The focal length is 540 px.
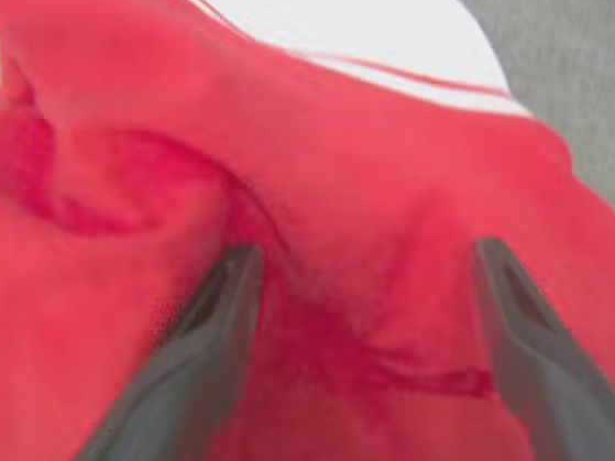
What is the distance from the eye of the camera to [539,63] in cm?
16.8

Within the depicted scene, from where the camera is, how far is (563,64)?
0.550ft

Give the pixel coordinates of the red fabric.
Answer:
(353, 134)

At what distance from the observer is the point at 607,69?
0.551 ft

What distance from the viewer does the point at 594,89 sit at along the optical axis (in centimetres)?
16.6
